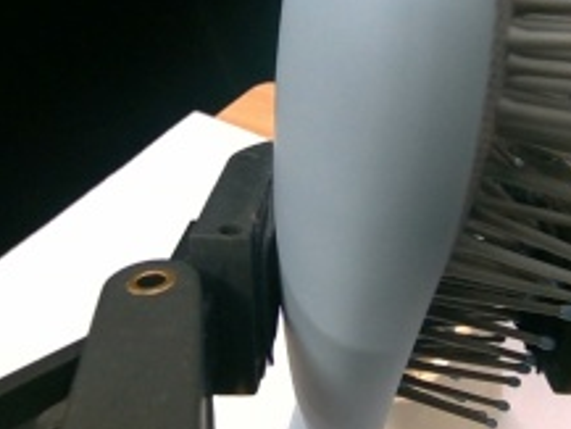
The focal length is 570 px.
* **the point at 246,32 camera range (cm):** 148.1
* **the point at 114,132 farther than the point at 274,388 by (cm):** 93.4
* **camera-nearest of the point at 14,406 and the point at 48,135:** point at 14,406
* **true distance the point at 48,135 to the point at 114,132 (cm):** 15.0
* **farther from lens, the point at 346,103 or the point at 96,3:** point at 96,3
